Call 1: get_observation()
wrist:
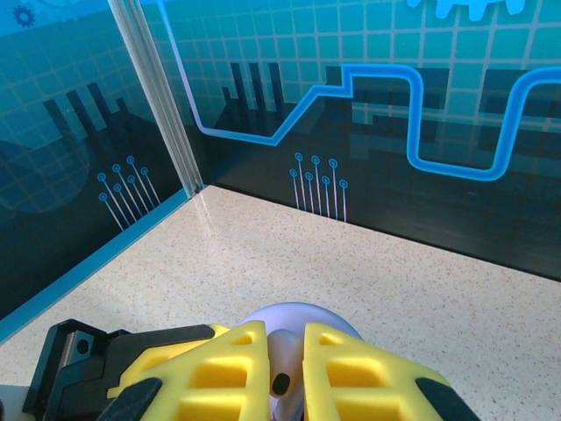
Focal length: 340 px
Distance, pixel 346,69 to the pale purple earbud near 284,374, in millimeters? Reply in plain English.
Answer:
About 493 millimeters, straight-line.
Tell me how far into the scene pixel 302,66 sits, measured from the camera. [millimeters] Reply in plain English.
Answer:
Depth: 540 millimeters.
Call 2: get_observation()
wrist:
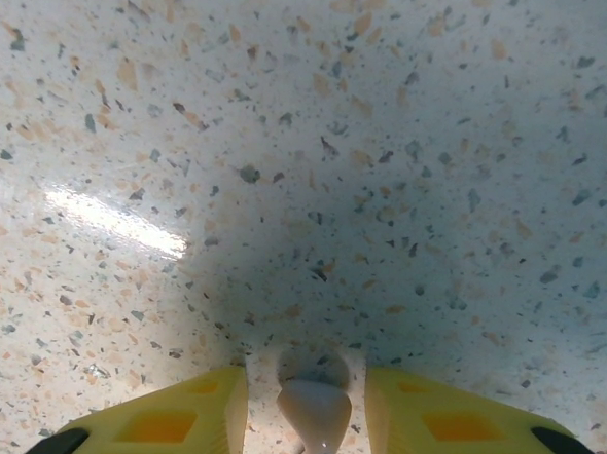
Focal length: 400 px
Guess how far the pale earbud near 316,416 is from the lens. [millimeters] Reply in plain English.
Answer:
The depth is 83 millimeters.
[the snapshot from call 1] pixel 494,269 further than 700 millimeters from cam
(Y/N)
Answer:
N
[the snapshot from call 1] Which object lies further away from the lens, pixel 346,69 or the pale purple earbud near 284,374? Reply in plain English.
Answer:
Pixel 346,69 is farther.
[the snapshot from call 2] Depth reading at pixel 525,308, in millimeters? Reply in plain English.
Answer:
It's about 83 millimeters away.
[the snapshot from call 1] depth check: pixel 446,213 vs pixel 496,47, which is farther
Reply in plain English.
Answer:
It's pixel 446,213.
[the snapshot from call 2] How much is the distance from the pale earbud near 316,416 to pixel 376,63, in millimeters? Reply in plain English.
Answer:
roughly 70 millimeters
